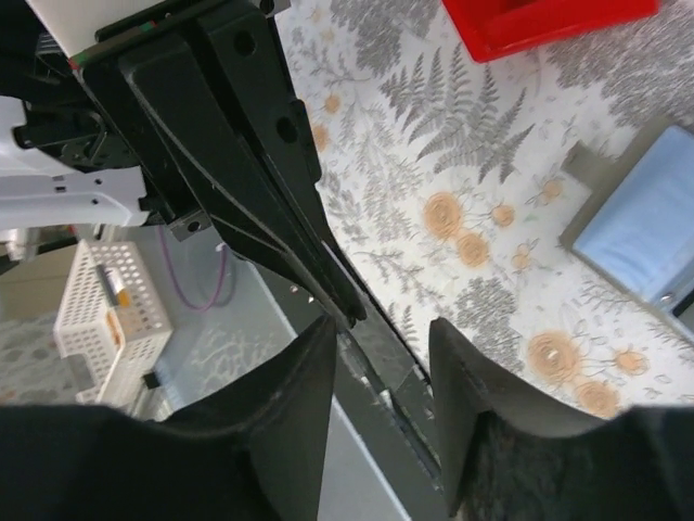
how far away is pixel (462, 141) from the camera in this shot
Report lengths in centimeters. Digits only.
38.1

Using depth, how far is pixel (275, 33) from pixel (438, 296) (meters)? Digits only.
0.287

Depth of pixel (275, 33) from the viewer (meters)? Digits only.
0.176

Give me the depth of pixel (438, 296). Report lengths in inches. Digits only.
16.3

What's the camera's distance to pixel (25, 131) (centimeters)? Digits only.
27.4

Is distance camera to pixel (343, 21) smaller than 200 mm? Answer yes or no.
no

